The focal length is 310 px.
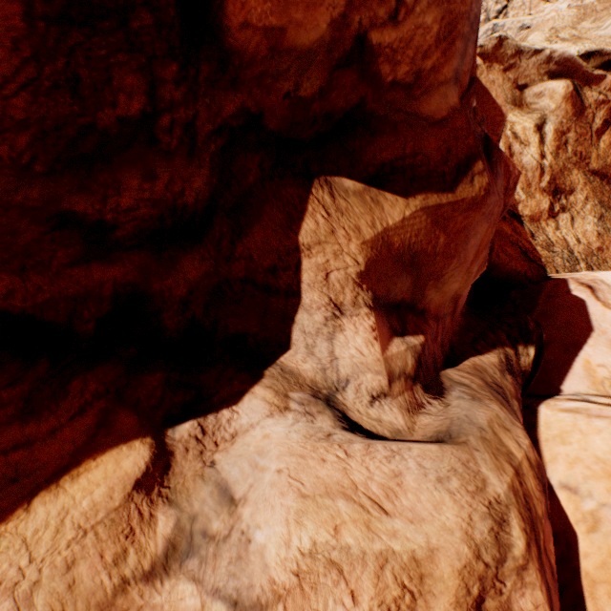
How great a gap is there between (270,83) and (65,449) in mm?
3491

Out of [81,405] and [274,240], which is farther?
[274,240]

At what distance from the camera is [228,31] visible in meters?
2.66

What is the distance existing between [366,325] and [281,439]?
1323mm

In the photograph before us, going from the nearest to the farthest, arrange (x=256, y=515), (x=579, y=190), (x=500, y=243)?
(x=256, y=515) → (x=500, y=243) → (x=579, y=190)

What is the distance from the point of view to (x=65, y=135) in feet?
8.26

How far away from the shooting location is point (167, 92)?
271 centimetres

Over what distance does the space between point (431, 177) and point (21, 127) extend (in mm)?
3911

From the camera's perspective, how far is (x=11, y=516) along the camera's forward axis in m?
1.93

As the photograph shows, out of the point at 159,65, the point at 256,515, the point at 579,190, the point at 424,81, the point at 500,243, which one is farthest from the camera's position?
the point at 579,190

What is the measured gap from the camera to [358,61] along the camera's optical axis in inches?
120

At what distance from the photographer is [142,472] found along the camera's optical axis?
2.14 m

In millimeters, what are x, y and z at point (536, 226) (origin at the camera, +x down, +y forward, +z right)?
(-3035, 11773, 8885)

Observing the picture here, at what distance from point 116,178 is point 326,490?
307 cm

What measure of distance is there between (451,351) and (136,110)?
4.83 metres

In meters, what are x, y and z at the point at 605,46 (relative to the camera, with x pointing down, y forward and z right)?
(-9.80, 11.55, 11.36)

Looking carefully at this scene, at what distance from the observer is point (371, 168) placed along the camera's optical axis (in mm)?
3508

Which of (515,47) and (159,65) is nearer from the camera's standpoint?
(159,65)

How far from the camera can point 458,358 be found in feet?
14.8

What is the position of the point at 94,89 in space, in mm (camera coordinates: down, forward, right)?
(-1776, 2510, -1729)

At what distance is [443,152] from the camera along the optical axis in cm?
371

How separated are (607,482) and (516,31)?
69724mm

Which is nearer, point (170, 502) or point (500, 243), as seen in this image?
point (170, 502)
